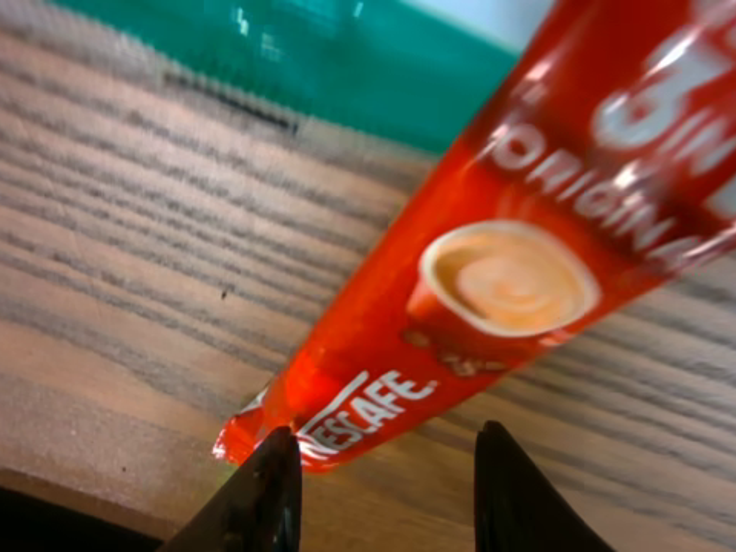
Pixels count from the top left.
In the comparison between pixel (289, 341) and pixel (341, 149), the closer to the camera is pixel (341, 149).
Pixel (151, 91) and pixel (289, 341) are 2 inches apart.
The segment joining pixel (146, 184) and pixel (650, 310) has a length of 4 inches.
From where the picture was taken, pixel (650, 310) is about 3 inches away.
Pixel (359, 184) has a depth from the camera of 3 inches.
